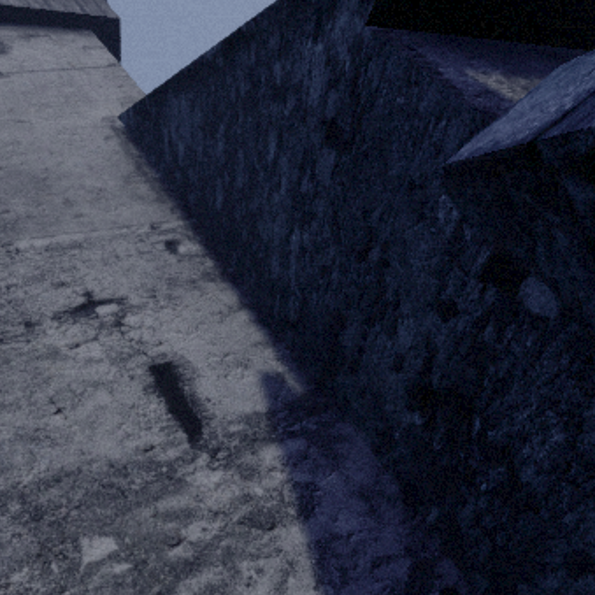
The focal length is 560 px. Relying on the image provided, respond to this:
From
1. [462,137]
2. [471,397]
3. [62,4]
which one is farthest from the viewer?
[62,4]

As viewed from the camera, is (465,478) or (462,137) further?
(465,478)

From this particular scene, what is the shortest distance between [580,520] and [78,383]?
11.0ft

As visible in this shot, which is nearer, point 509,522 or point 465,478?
point 509,522

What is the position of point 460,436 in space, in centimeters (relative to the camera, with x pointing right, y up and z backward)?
(97, -82, -317)

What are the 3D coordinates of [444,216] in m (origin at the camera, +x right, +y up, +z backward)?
(0.78, 0.41, -2.99)

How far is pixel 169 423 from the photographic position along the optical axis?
3.96 meters

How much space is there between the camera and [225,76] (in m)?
4.77

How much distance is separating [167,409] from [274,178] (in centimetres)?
187

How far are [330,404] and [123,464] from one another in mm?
1559

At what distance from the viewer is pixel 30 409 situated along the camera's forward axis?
3.88m

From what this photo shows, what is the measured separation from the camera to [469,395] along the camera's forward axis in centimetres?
305

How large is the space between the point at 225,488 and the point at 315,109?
249 centimetres

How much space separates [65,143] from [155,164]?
0.91 meters

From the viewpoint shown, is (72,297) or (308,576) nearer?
(308,576)

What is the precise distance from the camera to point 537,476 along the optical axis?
2.71 metres

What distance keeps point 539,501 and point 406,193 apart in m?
1.83

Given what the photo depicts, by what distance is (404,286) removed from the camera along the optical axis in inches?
133

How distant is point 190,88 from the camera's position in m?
5.38

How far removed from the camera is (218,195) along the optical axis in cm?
539

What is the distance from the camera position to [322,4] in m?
3.56

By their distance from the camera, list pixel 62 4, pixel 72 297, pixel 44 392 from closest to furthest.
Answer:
pixel 44 392 < pixel 72 297 < pixel 62 4

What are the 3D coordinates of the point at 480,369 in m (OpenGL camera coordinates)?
(1.00, -0.39, -2.95)
